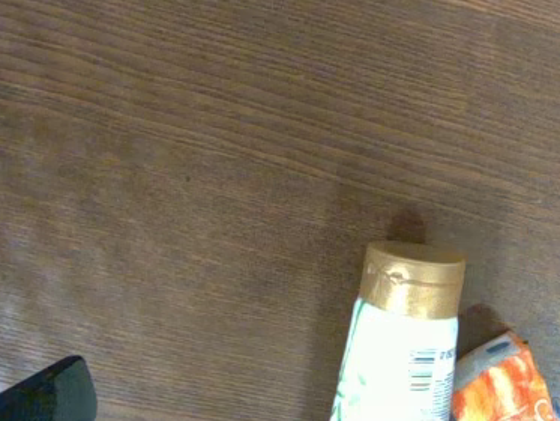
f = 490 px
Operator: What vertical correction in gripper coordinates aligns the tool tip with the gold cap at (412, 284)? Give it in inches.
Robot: 2.1 in down
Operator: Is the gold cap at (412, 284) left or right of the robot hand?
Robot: Right
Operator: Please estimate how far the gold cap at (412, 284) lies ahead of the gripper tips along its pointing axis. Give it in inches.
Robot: 4.3 in
